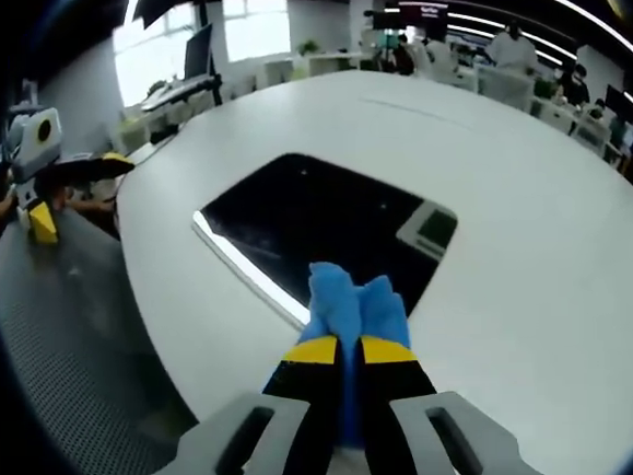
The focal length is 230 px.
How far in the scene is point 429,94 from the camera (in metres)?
0.56

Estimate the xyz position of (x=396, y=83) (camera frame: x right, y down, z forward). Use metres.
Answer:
(0.280, -0.565, 0.677)

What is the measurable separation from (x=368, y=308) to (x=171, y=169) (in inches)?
15.67

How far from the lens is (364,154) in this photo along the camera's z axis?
283 millimetres

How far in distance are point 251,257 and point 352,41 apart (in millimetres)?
6646

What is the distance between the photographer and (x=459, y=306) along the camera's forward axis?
13.3 cm

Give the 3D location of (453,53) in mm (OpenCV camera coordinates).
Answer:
(1062, -1502, 1174)

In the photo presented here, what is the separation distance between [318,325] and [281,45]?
226.99 inches

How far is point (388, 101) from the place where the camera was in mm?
481

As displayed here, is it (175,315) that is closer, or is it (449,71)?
(175,315)

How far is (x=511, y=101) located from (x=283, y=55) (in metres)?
4.89

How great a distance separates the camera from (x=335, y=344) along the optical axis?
0.316 feet

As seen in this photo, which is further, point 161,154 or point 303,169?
point 161,154

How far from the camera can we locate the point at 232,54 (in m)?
3.40

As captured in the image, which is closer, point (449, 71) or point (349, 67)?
point (449, 71)

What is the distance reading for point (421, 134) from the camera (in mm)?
326

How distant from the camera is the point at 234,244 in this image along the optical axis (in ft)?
0.63
